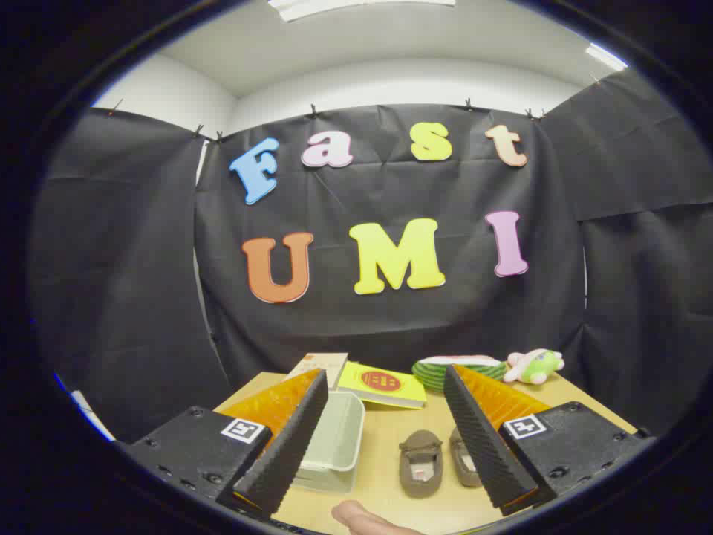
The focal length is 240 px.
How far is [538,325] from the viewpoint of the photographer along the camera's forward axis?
749mm

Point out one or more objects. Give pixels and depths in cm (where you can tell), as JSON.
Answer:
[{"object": "pale storage box", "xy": [338, 438]}, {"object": "yellow book", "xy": [382, 386], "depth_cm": 59.6}, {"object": "pale booklet", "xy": [319, 360], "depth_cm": 76.1}, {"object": "wooden table", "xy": [386, 423], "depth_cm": 50.1}, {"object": "green striped plush", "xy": [436, 374], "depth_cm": 57.2}]

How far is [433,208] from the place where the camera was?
2.942 feet

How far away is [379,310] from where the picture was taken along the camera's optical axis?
34.68 inches

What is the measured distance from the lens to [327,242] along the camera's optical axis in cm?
96.0

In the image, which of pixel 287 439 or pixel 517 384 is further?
pixel 517 384

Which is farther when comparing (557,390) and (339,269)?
(339,269)

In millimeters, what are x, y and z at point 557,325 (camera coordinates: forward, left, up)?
(720, -846, -284)

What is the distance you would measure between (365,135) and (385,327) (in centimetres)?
98.4

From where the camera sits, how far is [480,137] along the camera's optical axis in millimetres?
852

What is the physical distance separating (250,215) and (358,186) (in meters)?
0.523

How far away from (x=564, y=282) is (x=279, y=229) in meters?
1.264

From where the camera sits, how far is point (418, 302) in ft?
2.822

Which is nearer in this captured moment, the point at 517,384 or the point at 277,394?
the point at 277,394

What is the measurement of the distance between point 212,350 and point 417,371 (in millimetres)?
918

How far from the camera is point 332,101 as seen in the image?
1018mm

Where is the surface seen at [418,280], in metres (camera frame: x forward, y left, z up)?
(0.872, -0.230, -0.056)

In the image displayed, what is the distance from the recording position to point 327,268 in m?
0.945
